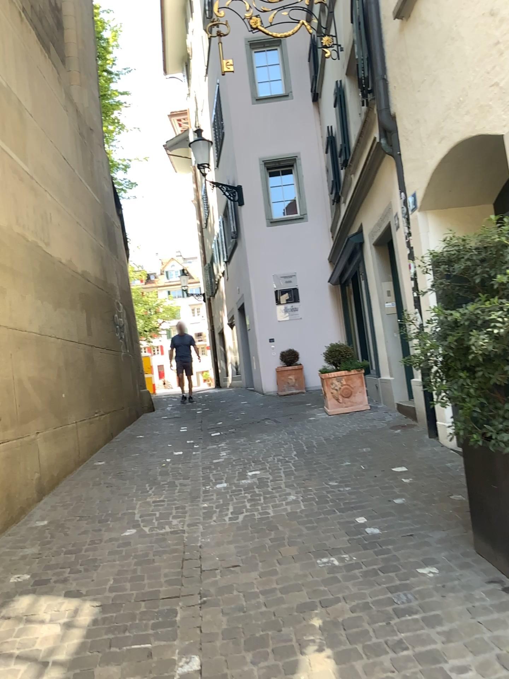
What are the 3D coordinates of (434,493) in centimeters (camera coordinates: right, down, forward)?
(123, 107, 389)

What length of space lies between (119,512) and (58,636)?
1.72m

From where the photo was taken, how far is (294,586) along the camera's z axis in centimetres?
280

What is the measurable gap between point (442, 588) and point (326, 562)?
2.15 feet

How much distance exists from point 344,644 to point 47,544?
227 centimetres

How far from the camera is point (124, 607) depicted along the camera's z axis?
2.78m

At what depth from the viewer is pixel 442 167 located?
4.41 metres

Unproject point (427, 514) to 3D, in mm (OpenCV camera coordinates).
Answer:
(1057, 1092, 3510)

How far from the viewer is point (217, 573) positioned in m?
3.07

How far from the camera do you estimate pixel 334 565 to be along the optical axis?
297cm

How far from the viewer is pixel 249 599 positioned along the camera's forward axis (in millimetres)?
2730

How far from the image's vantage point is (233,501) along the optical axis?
4312 mm

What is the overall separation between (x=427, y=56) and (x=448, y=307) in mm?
2636

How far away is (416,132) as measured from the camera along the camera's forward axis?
4.66 meters

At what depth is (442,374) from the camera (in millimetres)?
2721

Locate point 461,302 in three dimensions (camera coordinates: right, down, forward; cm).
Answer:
(96, -16, 265)
